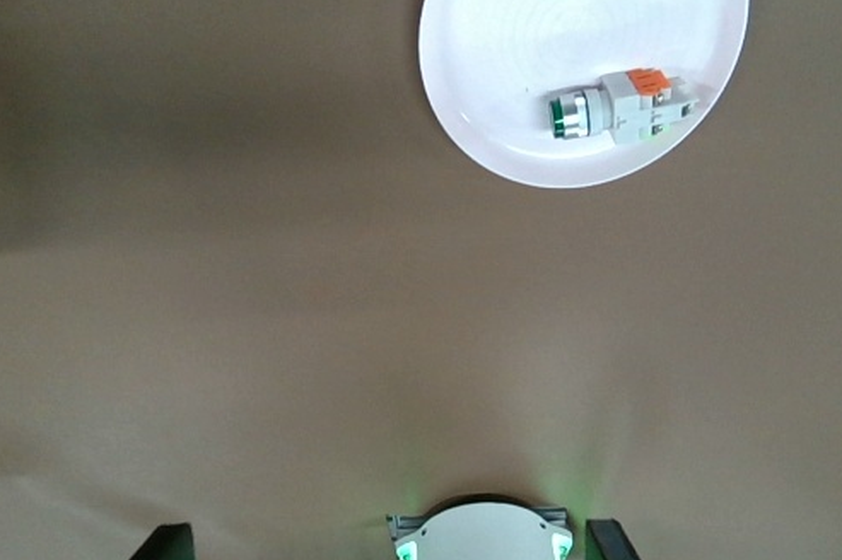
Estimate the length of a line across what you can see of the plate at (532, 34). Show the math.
True size ≈ 18.7 cm
Endpoints: (419, 34), (743, 34)
Apparent size = 743 - 419 = 324 px
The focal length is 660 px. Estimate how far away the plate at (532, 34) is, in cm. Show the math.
Depth = focal length * true size / apparent size = 660 * 18.7 / 324 = 38.1 cm
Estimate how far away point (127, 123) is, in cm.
41.5
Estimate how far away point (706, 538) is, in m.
0.735
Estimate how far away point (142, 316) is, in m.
0.514
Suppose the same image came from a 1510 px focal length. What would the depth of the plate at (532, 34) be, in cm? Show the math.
Depth = focal length * true size / apparent size = 1510 * 18.7 / 324 = 87.2 cm
